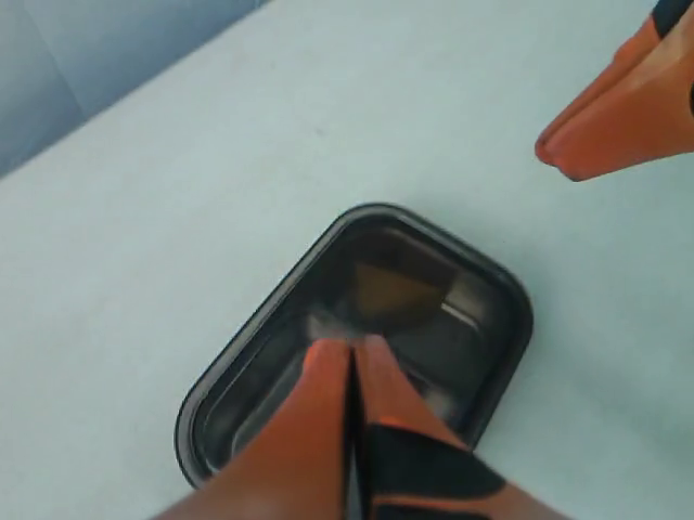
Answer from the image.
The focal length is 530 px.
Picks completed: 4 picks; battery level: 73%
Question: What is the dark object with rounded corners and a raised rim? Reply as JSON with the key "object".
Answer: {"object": "tray"}

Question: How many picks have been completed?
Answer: 4 picks

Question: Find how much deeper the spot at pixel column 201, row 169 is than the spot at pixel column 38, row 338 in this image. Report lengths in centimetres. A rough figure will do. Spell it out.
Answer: ten centimetres

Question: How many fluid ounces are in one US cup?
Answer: 8 fluid ounces

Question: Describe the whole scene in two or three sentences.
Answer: A dark, shallow tray with rounded corners sits on a pale, plain surface. Orange gripper fingers with black parts reach in from the bottom and the right edge. A blue-grey area fills the top left corner.

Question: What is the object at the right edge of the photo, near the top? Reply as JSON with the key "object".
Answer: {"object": "gripper finger"}

